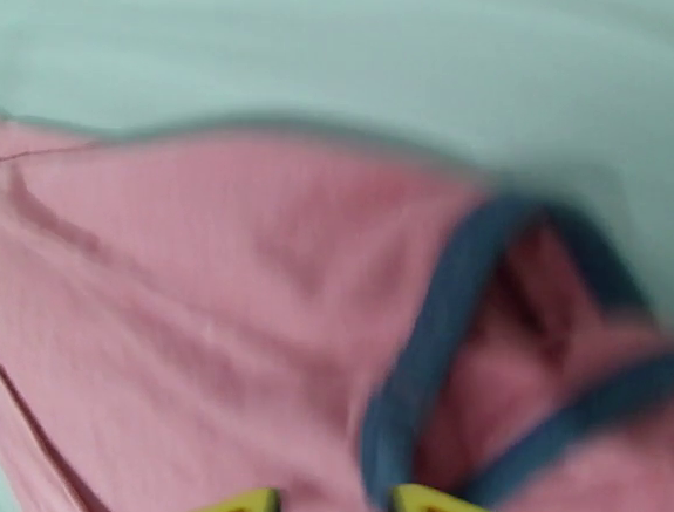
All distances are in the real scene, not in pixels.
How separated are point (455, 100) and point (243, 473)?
0.159m

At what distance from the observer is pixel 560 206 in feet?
0.435

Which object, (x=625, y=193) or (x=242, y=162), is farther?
(x=242, y=162)

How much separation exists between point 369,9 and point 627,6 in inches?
3.66

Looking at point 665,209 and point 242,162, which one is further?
point 242,162

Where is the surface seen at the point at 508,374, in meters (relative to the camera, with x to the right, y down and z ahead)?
(0.048, 0.033, 0.131)

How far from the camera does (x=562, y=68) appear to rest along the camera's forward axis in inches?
5.20

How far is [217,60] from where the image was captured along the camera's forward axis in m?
0.200

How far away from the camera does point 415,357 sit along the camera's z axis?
142 mm

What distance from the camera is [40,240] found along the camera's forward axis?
0.267 metres

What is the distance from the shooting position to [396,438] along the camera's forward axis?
0.138m

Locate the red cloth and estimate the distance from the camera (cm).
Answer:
[193,323], 19.6 cm

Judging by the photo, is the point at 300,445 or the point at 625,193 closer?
the point at 625,193

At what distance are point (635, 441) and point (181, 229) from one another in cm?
18.6

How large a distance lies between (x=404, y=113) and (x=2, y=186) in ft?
1.030

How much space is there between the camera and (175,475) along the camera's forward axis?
0.201 metres

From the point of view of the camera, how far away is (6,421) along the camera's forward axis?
11.67 inches

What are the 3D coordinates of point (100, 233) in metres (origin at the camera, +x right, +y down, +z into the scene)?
(-0.121, -0.012, 0.232)
